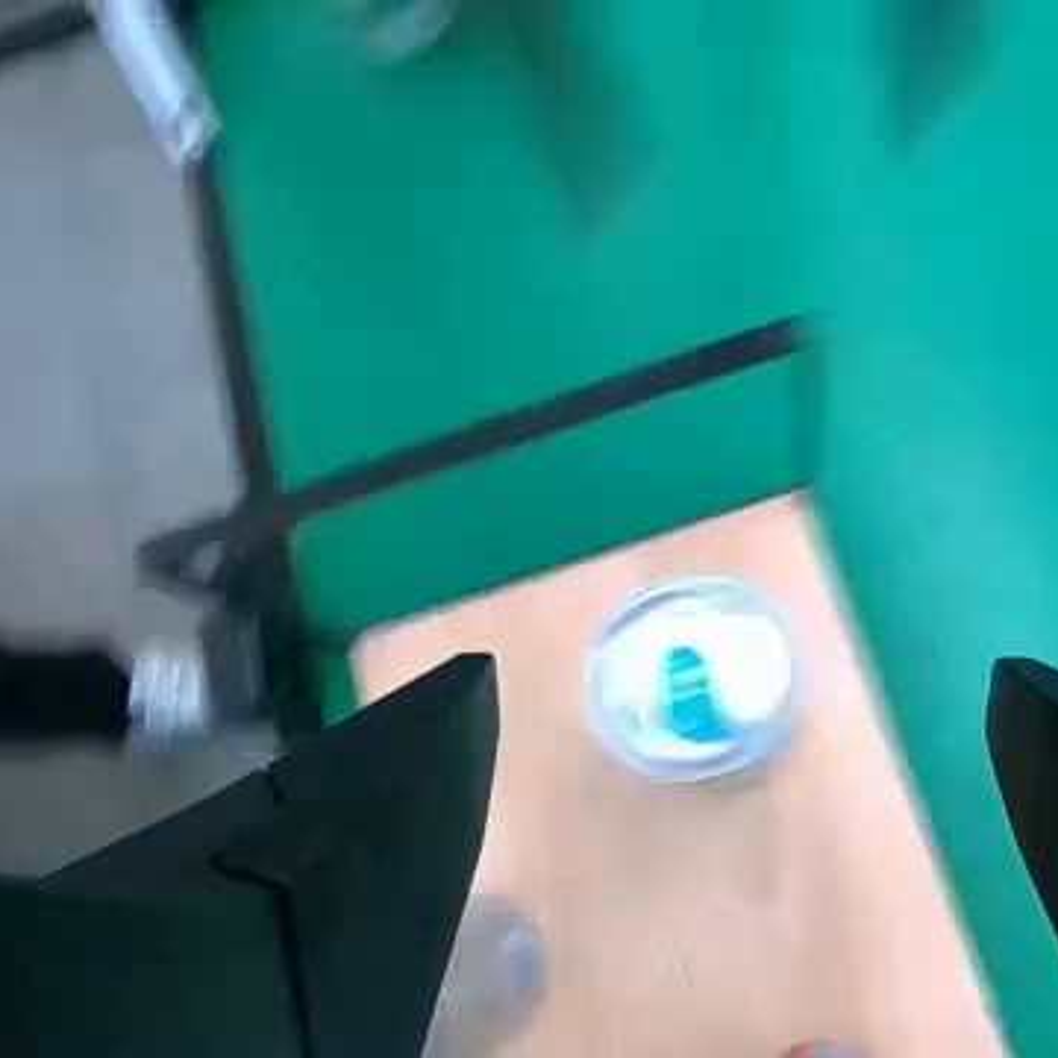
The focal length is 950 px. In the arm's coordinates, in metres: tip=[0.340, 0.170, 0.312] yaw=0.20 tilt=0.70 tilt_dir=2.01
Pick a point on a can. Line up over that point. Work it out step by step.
Can: at (692, 671)
Spot straight below the gripper: (826, 799)
Offset right in the picture ≈ -0.027 m
Offset up in the picture ≈ 0.026 m
Picture right, in the arm's axes = (cos(yaw), sin(yaw)) = (cos(0.20), sin(0.20)) = (0.980, 0.199)
Picture up, in the arm's axes = (-sin(yaw), cos(yaw)) = (-0.199, 0.980)
Move = offset right · picture right + offset up · picture up = -0.027 · (0.980, 0.199) + 0.026 · (-0.199, 0.980) = (-0.032, 0.020) m
Target = tip + move = (0.340, 0.170) + (-0.032, 0.020) = (0.308, 0.190) m
Distance to move = √((-0.032)² + 0.020²) = 0.038 m
Already lined up (within 0.02 m)? 0.038 ≥ 0.02, so no
